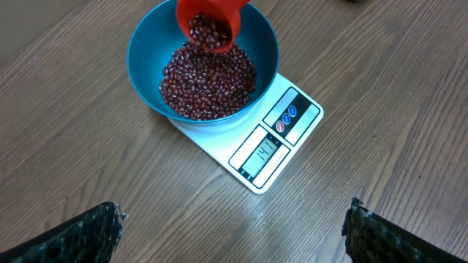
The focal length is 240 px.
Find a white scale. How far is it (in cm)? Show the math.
Location: (254, 141)
Endpoints: (214, 158), (283, 77)
Apparent size = sqrt((283 - 214)^2 + (158 - 77)^2) = 106 px
Real size ≈ 15.0 cm
Distance from the camera = focal length * real size / apparent size = 240 * 15.0 / 106 = 34.0 cm
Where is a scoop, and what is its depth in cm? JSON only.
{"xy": [228, 14], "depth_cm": 21.2}
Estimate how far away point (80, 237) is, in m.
0.073
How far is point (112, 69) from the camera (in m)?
0.370
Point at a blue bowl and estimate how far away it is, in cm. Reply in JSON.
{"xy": [158, 37], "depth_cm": 29.7}
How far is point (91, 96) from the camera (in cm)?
35.7
